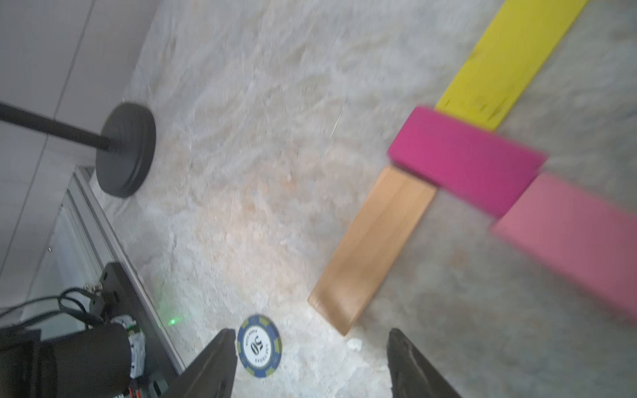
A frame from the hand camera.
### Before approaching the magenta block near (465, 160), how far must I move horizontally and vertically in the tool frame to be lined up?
3.0 inches right, then 2.4 inches up

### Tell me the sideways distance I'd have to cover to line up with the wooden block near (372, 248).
1.4 inches right

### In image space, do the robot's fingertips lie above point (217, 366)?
Yes

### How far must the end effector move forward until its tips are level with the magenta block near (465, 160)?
About 1.8 inches

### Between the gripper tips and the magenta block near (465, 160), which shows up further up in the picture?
The magenta block near (465, 160)

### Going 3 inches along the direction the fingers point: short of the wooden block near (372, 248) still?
No

